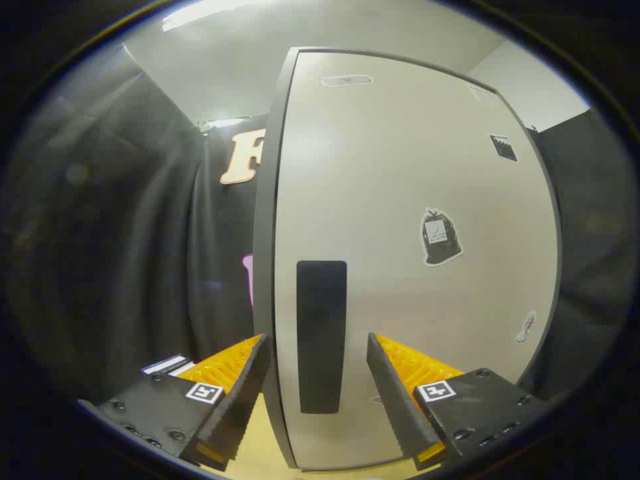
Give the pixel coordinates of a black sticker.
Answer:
[441,237]

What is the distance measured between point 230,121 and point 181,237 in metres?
0.58

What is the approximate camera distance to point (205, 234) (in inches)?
28.40

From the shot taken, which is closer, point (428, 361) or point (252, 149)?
point (428, 361)

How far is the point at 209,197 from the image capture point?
72.7cm

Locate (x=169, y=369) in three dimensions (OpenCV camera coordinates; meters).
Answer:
(-0.361, 0.344, 0.332)

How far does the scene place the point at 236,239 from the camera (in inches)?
27.68

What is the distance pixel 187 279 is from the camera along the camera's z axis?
0.72 m

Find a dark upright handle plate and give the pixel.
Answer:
(321, 333)

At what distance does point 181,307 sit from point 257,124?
848mm

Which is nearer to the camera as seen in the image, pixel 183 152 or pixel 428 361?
pixel 428 361

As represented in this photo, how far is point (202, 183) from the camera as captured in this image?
0.74 meters

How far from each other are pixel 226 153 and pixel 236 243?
0.41m

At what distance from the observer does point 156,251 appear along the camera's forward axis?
1.982ft

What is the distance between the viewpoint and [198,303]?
0.70 m

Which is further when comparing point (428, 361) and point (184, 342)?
point (184, 342)

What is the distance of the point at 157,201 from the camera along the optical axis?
61.1 cm

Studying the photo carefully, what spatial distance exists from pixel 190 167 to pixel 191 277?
502 mm

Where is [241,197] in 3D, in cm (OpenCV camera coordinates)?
(-26.8, -16.8, 70.5)
